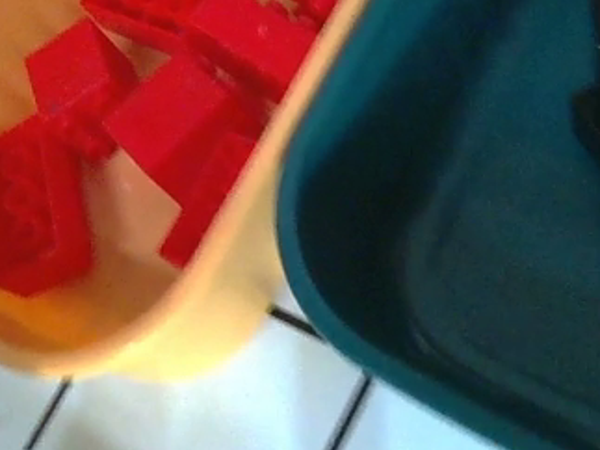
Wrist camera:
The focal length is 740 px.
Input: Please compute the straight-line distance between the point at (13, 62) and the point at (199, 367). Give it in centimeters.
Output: 15.1 cm
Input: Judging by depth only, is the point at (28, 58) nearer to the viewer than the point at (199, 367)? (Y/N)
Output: N
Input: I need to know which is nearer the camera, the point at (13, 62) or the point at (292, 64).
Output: the point at (292, 64)
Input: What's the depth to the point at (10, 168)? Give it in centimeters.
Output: 27.8 cm
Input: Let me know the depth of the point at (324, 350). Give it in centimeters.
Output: 23.2 cm
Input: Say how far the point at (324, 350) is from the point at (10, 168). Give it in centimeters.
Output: 14.2 cm
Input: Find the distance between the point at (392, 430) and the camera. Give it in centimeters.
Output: 21.5 cm
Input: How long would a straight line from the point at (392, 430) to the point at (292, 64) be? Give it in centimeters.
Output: 11.8 cm
